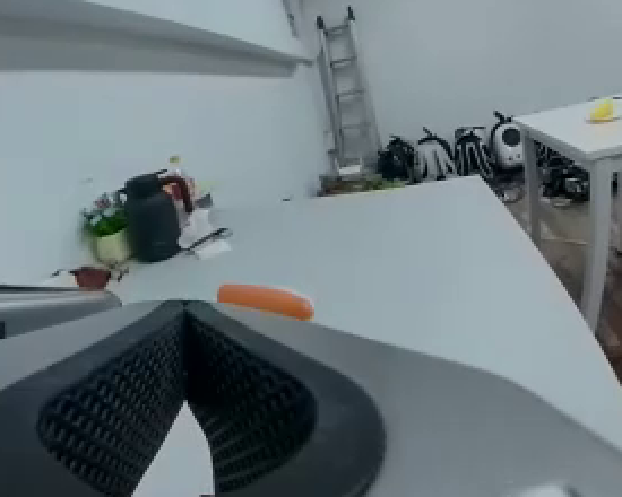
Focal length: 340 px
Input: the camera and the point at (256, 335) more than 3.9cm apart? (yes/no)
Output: Yes
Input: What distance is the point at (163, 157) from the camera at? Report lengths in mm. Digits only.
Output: 1151
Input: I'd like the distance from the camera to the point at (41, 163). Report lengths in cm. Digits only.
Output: 66.0
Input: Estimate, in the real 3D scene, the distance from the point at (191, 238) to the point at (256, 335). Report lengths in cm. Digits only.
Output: 81.4
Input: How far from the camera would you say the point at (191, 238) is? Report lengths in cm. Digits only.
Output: 85.8
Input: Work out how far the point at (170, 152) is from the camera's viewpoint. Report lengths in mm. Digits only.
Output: 1194
